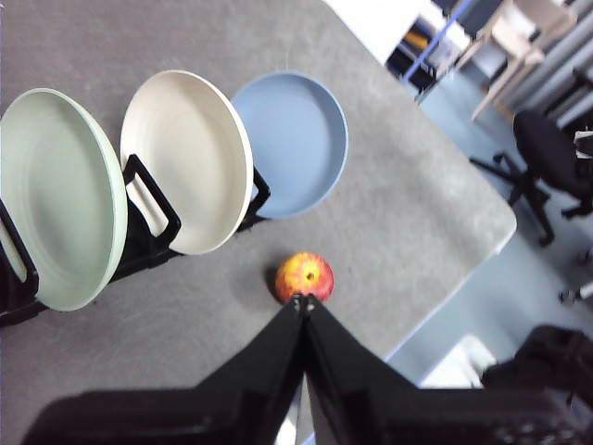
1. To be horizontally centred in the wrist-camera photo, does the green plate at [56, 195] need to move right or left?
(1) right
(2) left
1
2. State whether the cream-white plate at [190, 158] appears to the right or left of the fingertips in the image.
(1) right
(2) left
2
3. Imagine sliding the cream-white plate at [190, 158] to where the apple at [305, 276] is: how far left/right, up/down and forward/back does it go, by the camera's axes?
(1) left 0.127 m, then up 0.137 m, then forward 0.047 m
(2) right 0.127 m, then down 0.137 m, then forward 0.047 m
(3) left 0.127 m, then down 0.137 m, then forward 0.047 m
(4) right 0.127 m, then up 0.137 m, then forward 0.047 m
2
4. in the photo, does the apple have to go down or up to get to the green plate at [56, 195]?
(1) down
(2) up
2
